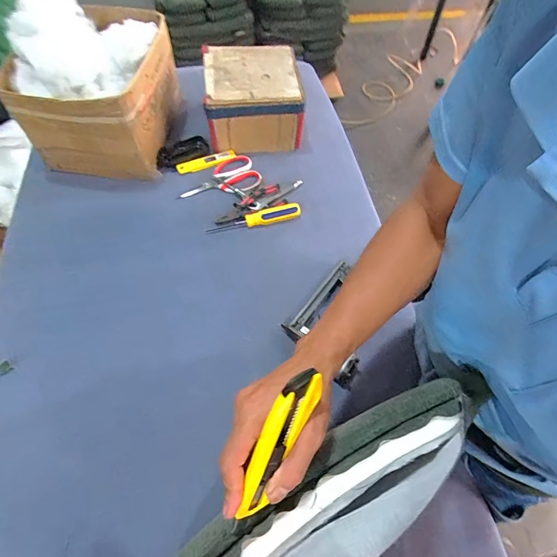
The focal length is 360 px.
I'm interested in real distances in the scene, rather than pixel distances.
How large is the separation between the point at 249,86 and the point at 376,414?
2.294 ft

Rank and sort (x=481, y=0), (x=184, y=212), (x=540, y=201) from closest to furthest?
(x=540, y=201) < (x=184, y=212) < (x=481, y=0)

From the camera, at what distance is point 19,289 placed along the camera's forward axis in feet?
2.119

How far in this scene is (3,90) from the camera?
632 millimetres

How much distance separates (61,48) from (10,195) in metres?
0.929

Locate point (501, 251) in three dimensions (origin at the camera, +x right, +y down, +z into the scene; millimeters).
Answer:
(168, -20, 268)

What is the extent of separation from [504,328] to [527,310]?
3.2cm

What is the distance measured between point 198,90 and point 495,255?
0.979 m

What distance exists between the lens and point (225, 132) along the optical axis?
2.539ft

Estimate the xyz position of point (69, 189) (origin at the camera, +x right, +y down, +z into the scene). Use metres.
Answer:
(-0.461, -0.196, 0.784)

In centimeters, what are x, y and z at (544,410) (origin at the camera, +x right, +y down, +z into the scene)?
(19.0, 9.4, 25.3)

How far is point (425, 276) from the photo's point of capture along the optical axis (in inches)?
14.78

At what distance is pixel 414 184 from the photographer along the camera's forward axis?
1749 mm

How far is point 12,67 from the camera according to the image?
0.633 meters

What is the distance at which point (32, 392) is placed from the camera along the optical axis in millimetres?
583

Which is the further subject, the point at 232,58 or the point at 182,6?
the point at 182,6

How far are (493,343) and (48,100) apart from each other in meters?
0.778

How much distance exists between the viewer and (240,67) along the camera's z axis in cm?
78.7

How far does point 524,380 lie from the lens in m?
0.270

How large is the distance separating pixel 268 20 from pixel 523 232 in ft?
6.394

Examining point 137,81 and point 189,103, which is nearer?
point 137,81

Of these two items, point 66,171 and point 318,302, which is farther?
point 66,171

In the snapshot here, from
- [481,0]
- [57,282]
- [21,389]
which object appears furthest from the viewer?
[481,0]
